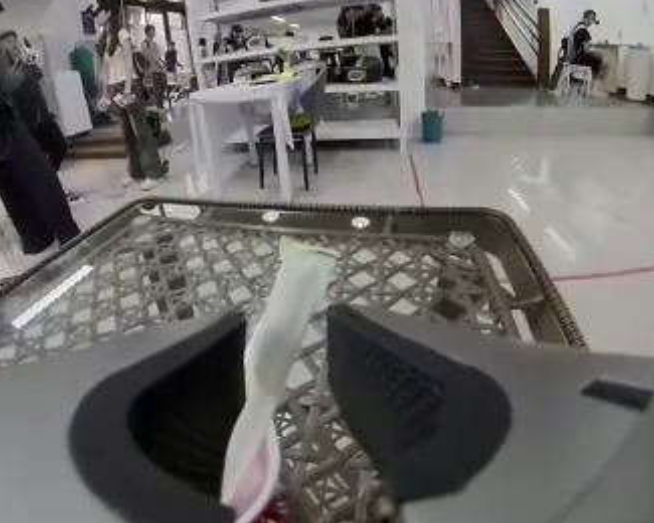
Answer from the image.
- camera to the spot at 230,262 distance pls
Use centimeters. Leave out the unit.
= 37.6
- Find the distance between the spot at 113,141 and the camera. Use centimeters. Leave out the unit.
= 269.9
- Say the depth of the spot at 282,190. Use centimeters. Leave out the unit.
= 187.3
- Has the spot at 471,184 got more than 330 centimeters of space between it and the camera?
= nope
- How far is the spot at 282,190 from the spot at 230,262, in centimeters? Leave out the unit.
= 157.1
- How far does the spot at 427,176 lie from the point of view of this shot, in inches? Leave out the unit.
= 88.3
